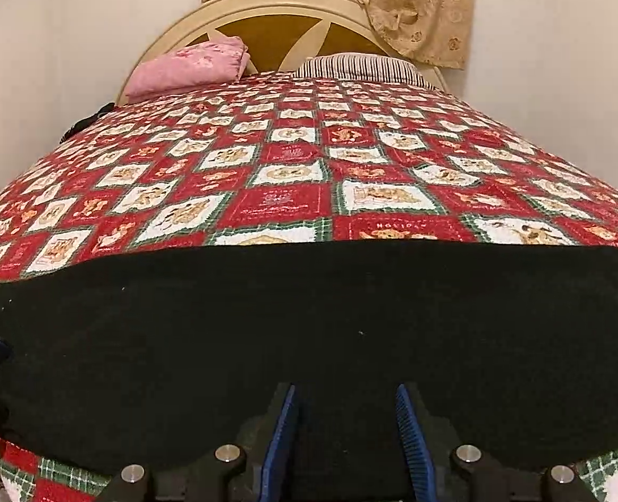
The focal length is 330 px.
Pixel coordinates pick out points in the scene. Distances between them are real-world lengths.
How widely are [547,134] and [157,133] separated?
1.936 metres

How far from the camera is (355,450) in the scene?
0.100m

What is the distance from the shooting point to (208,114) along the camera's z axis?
2.558 feet

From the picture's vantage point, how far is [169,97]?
126.5 cm

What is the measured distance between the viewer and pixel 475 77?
1.579 metres

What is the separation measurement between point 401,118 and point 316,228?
0.602 meters

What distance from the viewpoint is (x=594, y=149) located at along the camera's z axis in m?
1.057

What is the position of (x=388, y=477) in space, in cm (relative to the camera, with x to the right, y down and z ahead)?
(2.6, 7.7, 9.0)

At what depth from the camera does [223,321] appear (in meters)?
0.156

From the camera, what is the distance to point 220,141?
0.540 meters

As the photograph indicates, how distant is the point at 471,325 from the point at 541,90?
84.07 inches

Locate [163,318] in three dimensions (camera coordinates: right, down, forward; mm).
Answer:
(-80, 34, 164)

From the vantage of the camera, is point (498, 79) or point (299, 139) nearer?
point (299, 139)

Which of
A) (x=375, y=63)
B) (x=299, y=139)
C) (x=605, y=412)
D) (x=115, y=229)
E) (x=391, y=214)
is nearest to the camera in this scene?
(x=605, y=412)

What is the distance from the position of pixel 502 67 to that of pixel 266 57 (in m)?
1.373

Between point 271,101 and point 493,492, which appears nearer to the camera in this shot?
point 493,492

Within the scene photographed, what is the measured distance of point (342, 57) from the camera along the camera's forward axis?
4.537 feet

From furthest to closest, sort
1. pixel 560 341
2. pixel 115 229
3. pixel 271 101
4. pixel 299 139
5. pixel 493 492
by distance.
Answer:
pixel 271 101
pixel 299 139
pixel 115 229
pixel 560 341
pixel 493 492

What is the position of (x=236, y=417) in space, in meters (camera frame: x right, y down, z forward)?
(-0.030, 0.065, 0.116)

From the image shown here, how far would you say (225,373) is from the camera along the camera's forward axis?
0.133 m

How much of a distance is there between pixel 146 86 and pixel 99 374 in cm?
160.1

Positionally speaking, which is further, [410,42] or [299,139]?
[410,42]

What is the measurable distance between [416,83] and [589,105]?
901mm
